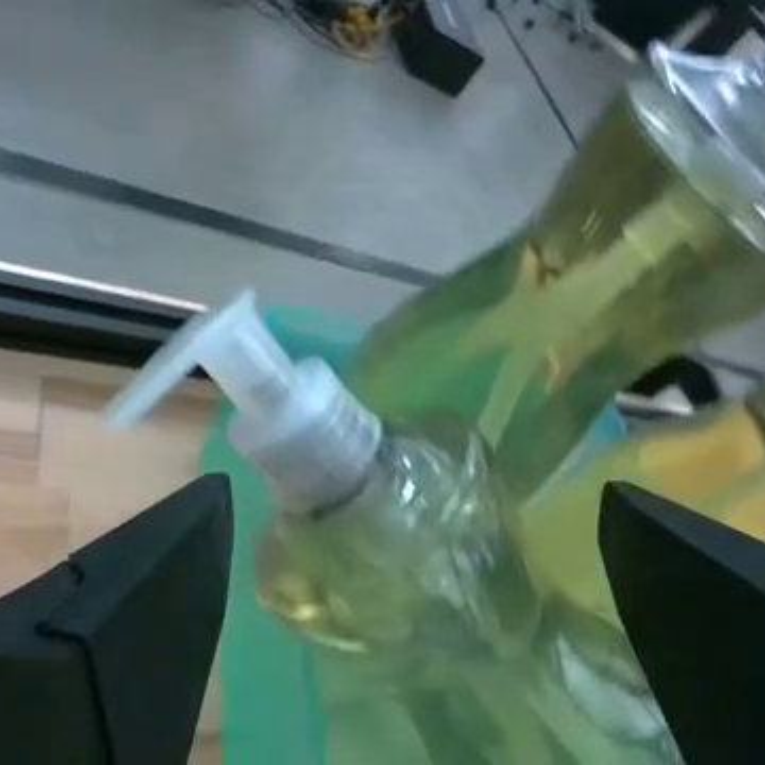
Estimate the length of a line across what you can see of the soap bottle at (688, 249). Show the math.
True span ~ 5.6 cm
Opposite edges: (583, 144), (752, 314)
Span in the image = sqrt((752 - 583)**2 + (314 - 144)**2) = 240 px
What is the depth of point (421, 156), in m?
2.295
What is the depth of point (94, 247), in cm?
136.8
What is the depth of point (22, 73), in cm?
151.6
